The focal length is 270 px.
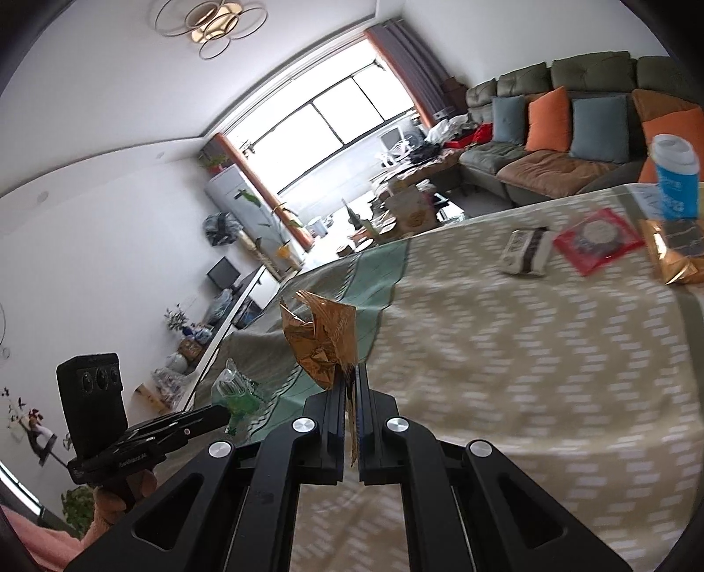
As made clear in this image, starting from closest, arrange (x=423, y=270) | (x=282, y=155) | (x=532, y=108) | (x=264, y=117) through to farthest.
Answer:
(x=423, y=270)
(x=532, y=108)
(x=264, y=117)
(x=282, y=155)

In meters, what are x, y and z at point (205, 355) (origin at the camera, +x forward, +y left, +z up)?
(1.775, 1.051, -0.383)

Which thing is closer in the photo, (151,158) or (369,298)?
(369,298)

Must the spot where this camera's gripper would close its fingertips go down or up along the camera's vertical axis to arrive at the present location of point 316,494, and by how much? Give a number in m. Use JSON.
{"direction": "down", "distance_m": 0.097}

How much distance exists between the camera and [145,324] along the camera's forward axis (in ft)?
5.63

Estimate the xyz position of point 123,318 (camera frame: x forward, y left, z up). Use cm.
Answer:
(154.7, 171.9, -11.6)

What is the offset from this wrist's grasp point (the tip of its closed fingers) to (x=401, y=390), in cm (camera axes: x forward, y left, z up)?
(5.8, -3.8, -2.7)

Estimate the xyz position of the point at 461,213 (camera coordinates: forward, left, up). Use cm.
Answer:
(107.3, -49.9, 39.5)

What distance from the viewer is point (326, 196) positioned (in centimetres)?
447.7

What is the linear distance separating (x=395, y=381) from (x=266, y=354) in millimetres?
203

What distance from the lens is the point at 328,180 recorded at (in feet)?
14.34

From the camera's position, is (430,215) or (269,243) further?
(269,243)

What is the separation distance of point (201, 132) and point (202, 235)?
147.5 centimetres

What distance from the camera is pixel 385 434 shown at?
2.89 inches

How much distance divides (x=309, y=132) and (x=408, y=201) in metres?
4.06

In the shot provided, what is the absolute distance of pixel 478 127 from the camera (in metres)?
1.90

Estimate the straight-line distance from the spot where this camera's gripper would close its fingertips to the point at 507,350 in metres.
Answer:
0.11

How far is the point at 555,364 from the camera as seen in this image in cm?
12.6

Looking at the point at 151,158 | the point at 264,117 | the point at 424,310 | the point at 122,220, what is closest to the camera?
the point at 424,310

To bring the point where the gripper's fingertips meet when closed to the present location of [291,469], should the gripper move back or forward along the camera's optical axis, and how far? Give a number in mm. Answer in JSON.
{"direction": "back", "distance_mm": 71}

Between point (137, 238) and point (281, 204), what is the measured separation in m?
1.99

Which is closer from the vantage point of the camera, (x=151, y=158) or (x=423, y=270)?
(x=423, y=270)

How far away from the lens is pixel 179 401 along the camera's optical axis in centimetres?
148.3

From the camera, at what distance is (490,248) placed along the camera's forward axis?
23.8 centimetres

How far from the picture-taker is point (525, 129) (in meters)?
1.21

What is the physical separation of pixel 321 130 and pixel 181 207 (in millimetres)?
2800

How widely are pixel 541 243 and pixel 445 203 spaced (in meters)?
1.13
